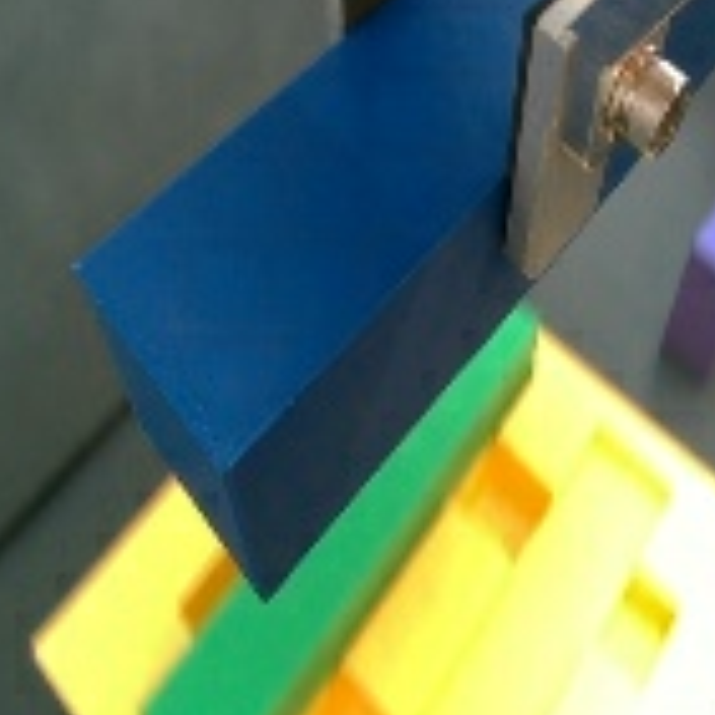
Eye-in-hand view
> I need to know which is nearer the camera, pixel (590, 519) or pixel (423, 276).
pixel (423, 276)
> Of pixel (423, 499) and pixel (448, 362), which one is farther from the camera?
pixel (423, 499)
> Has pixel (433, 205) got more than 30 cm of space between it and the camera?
no
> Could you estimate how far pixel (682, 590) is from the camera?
32.2 cm
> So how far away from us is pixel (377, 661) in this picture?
32.2 cm
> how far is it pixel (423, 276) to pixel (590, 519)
23.7 cm
